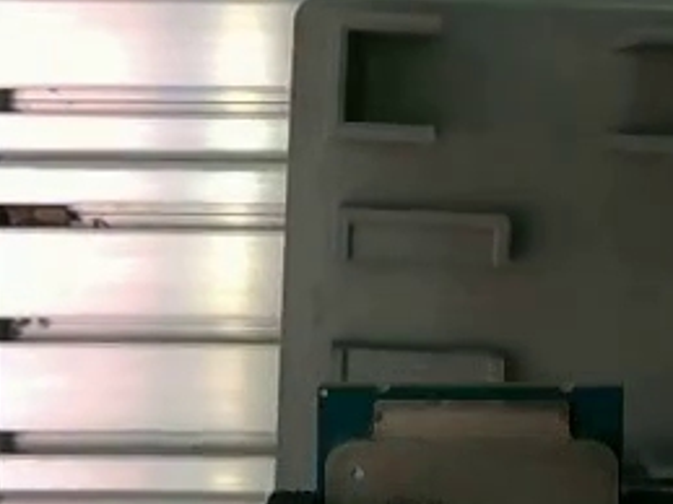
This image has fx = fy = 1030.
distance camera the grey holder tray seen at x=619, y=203 346 mm or so.
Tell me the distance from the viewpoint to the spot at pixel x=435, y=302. The spot at pixel x=435, y=302 sits about 349 mm away.
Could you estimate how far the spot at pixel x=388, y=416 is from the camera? I'd estimate 152 mm.
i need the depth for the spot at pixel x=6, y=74 Looks like 356 mm.
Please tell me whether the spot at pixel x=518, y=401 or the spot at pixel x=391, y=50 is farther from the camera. The spot at pixel x=391, y=50, I'd say.
